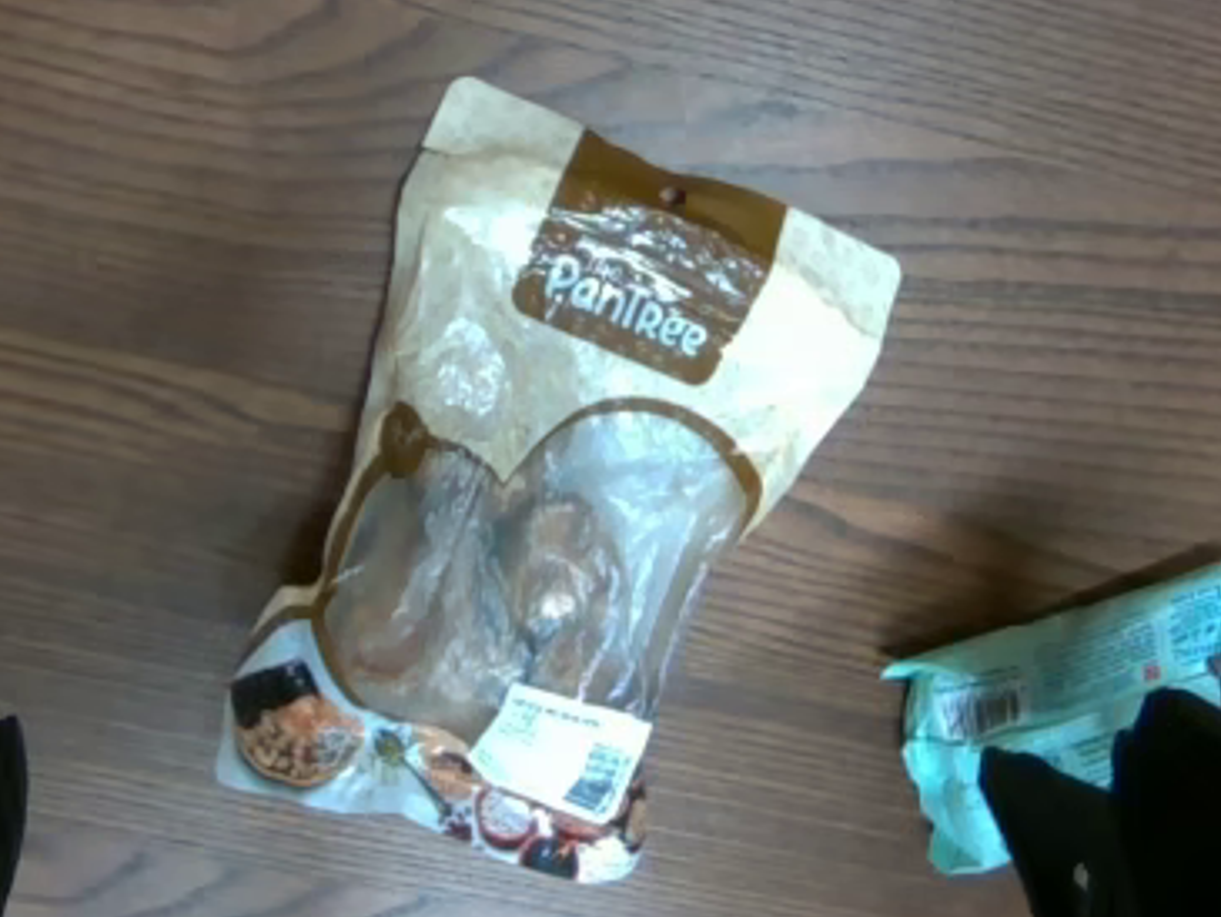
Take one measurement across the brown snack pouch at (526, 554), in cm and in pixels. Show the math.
True size ≈ 21.4 cm
Edge pixels: (420, 821), (678, 179)
Size in pixels = √((678 - 420)² + (821 - 179)²) = 692 px
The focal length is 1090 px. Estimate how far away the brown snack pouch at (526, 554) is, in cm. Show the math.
Depth = focal length · true size / size in pixels = 1090 · 21.4 / 692 = 33.7 cm
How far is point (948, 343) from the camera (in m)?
0.361
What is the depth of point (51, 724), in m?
0.352
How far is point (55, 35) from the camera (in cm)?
33.0
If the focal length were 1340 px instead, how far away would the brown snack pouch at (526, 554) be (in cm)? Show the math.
Depth = focal length · true size / size in pixels = 1340 · 21.4 / 692 = 41.4 cm
